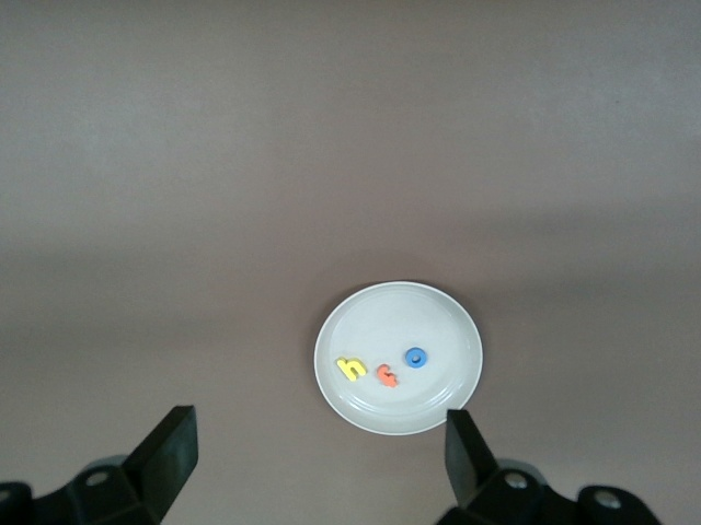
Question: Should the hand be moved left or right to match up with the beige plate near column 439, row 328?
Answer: Right

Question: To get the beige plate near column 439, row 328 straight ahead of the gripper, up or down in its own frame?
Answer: Down

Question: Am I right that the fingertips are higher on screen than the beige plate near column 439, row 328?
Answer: No

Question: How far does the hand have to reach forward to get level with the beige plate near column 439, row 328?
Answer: ~338 millimeters

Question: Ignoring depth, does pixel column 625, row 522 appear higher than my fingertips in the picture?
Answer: No

